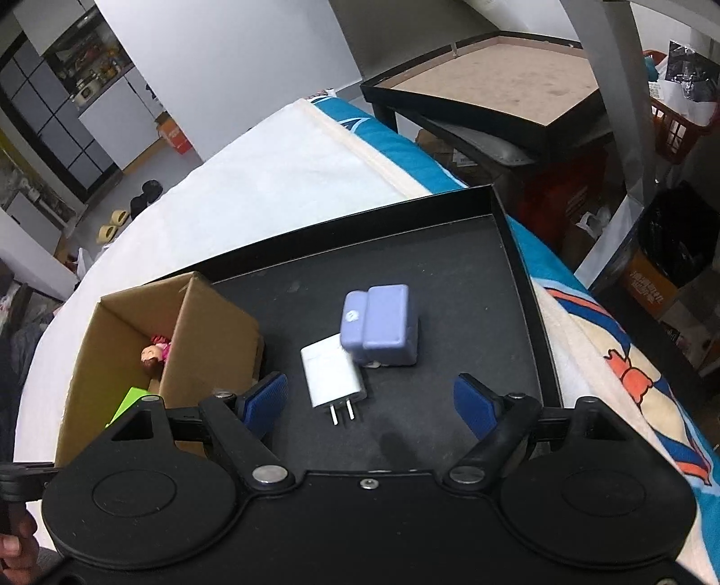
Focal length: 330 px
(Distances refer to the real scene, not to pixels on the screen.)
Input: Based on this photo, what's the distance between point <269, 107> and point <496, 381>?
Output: I get 141.6 cm.
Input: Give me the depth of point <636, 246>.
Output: It's roughly 41.0 cm from the lens.
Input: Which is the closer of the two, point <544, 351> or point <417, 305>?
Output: Point <544, 351> sits closer.
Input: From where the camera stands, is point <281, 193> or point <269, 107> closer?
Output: Point <281, 193>, I think.
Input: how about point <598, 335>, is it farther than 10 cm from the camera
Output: Yes
